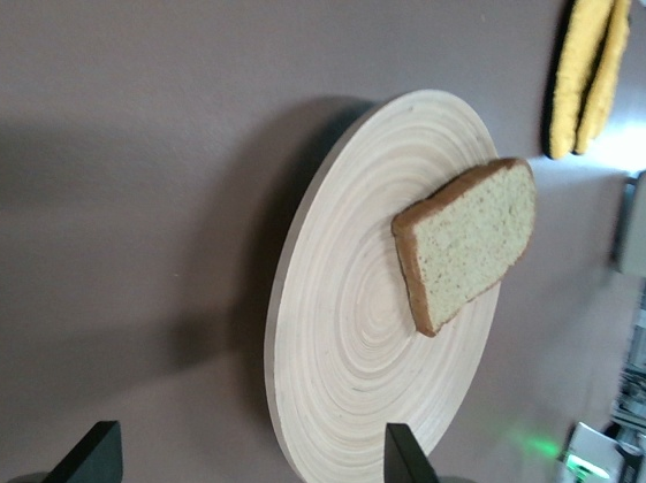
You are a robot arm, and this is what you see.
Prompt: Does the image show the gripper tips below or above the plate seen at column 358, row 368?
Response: The gripper tips appear below the plate seen at column 358, row 368 in the image.

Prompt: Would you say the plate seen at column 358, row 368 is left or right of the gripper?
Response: For the plate, it's right.

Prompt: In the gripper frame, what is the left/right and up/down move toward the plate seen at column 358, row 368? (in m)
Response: It's 0.069 metres right and 0.021 metres down.

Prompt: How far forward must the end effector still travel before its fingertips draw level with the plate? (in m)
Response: 0.177 metres in the pointing direction.

